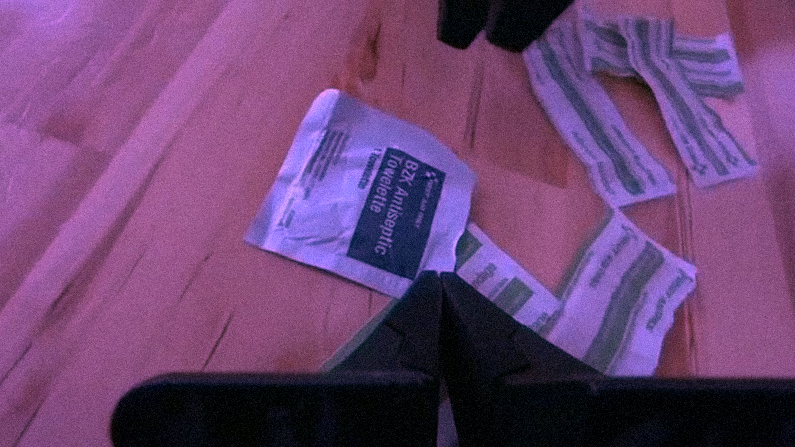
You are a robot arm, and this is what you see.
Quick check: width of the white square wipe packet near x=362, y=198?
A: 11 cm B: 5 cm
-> B: 5 cm
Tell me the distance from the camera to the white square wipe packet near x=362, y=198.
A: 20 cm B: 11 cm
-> B: 11 cm
